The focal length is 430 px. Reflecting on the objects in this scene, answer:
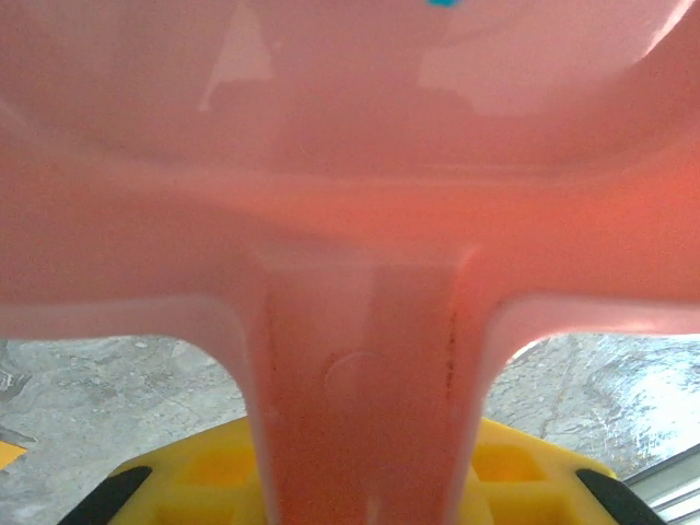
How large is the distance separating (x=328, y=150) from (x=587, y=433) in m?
0.166

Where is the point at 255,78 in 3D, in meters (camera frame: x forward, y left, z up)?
(0.068, 0.016, 0.029)

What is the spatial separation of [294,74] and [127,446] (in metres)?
0.152

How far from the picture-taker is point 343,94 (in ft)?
0.225

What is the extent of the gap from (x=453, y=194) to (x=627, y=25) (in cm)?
4.0

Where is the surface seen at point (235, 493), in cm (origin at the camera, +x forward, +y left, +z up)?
(5.8, 1.6, -3.1)

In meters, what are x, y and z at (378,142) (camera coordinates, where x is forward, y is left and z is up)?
(0.070, -0.004, 0.020)

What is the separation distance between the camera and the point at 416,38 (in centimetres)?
6.6

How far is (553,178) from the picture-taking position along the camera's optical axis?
0.066 m

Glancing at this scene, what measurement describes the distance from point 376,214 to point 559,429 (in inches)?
6.01

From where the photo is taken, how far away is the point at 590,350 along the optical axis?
134mm

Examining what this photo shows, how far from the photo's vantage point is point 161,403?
140 mm

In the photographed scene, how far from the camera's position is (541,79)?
69 millimetres

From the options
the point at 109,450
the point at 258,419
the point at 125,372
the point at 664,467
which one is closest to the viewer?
the point at 258,419

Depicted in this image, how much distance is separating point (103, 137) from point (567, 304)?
0.238 ft

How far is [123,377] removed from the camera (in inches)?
5.11

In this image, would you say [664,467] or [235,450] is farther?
[664,467]

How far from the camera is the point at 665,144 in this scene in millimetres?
66

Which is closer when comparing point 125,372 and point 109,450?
point 125,372

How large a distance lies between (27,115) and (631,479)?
272 mm

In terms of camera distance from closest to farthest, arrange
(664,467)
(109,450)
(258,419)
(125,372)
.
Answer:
(258,419)
(125,372)
(109,450)
(664,467)

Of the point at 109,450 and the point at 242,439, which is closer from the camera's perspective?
the point at 242,439

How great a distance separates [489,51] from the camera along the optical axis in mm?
67
